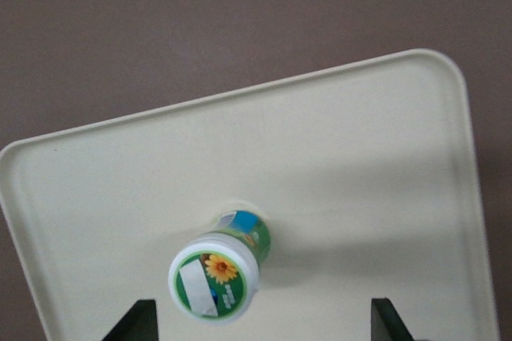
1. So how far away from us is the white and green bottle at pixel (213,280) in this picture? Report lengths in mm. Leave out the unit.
225
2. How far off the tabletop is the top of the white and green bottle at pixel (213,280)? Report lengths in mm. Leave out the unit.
84
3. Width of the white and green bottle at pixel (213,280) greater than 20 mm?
yes
